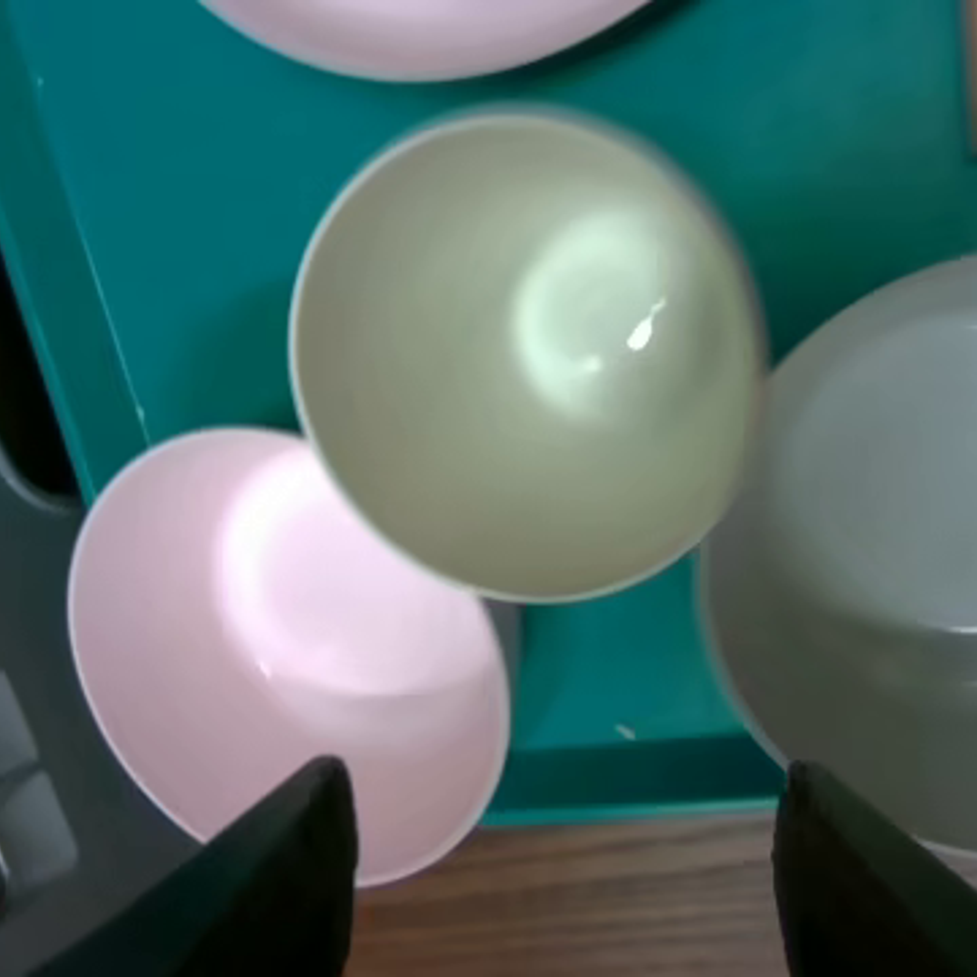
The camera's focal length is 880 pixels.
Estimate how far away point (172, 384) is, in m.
0.255
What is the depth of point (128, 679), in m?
0.235
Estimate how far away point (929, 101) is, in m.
0.188
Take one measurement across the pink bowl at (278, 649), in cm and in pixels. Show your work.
Actual span ≈ 11.9 cm
Edge pixels: (98, 506), (466, 835)
Span in the image = sqrt((466 - 98)^2 + (835 - 506)^2) = 494 px
